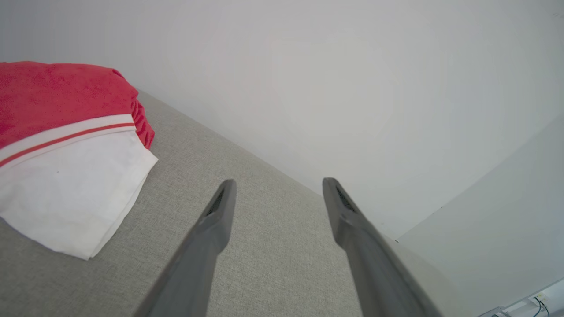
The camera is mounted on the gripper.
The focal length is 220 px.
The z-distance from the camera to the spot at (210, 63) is 0.500 meters.
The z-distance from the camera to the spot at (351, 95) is 0.543 meters.
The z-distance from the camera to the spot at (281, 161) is 0.644 meters.
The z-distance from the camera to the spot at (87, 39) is 0.470 meters.
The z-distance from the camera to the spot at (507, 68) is 0.508 meters.
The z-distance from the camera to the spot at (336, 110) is 0.563 meters.
